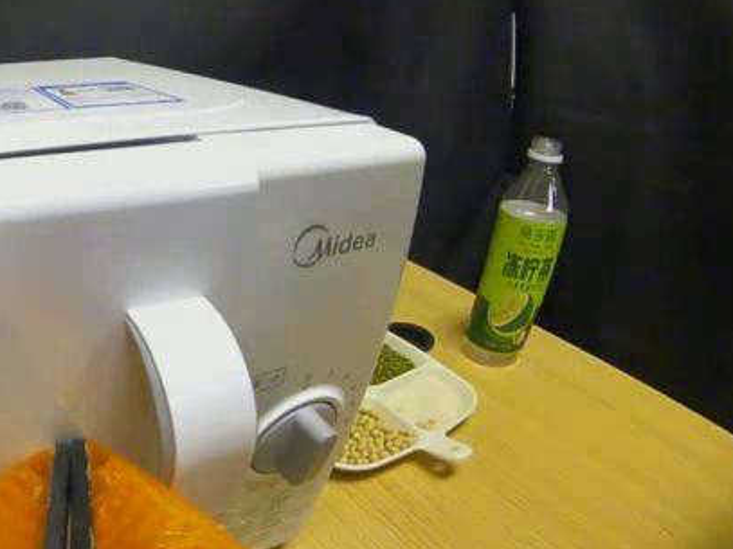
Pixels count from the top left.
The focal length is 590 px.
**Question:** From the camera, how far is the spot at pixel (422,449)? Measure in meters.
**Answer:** That's 0.363 meters.

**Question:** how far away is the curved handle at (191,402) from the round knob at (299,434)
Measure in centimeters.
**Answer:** roughly 7.0 centimeters

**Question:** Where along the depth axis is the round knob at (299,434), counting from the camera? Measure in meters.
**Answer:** Somewhere near 0.183 meters.

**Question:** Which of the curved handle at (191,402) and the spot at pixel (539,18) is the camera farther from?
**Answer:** The spot at pixel (539,18), by depth.

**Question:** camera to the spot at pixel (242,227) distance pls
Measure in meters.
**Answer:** Depth: 0.134 meters.

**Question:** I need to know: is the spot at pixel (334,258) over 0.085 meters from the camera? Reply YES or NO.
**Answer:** YES

